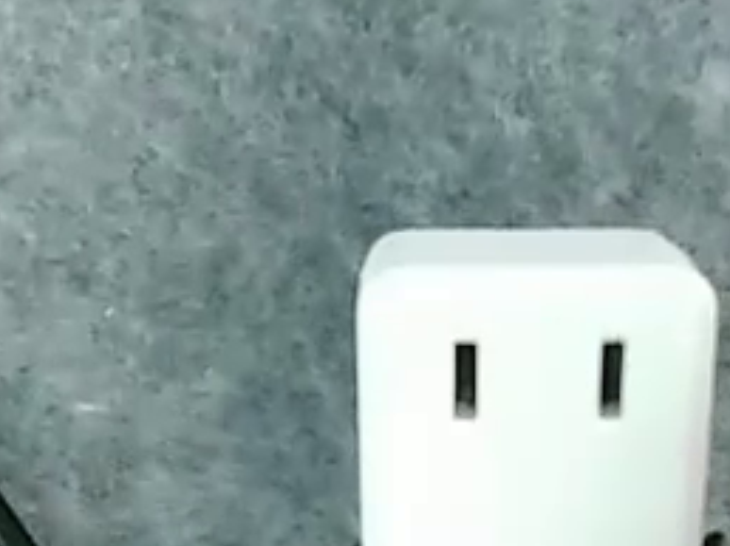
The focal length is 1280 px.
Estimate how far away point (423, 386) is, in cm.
11.6
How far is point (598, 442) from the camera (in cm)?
11.7
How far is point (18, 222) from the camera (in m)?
0.154
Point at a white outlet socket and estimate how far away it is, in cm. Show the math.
Location: (536, 386)
Endpoints: (360, 523), (703, 523)
Size in pixels = 703 - 360 = 343 px
Physical size ~ 3.2 cm
Distance = focal length * physical size / size in pixels = 1280 * 3.2 / 343 = 11.9 cm
